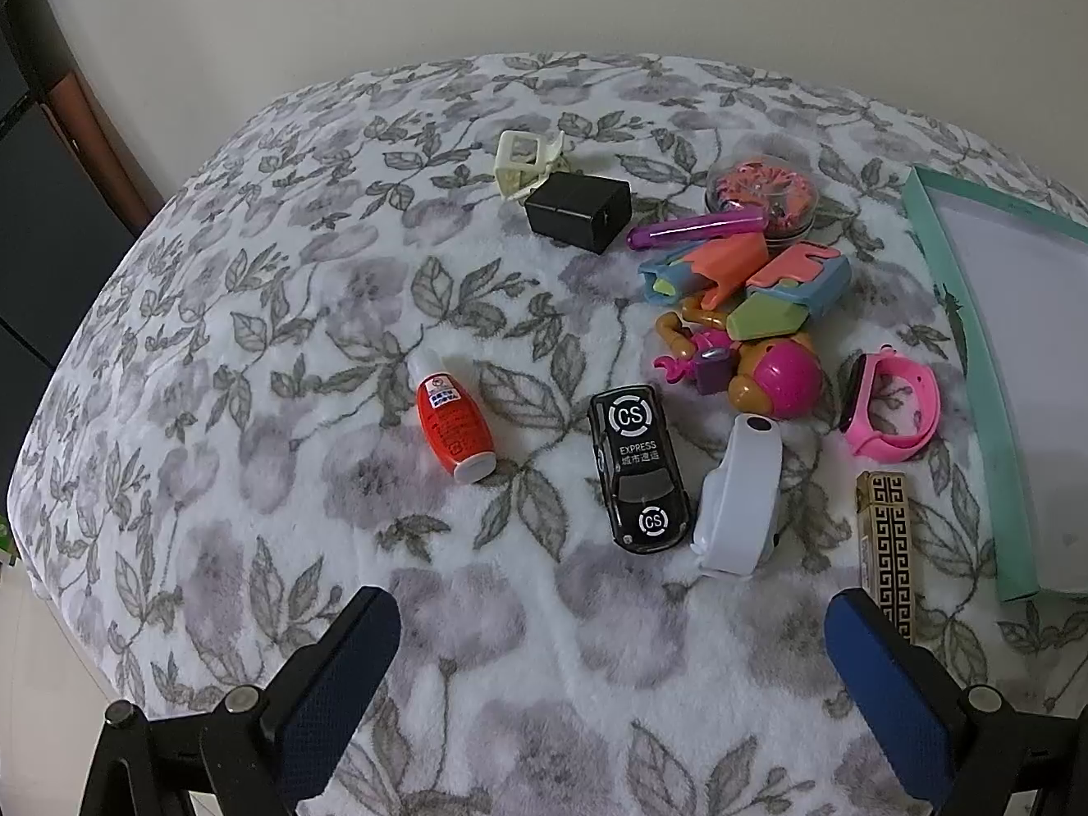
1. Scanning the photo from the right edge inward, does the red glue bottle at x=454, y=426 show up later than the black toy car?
yes
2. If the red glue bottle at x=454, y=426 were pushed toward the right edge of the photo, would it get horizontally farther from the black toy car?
no
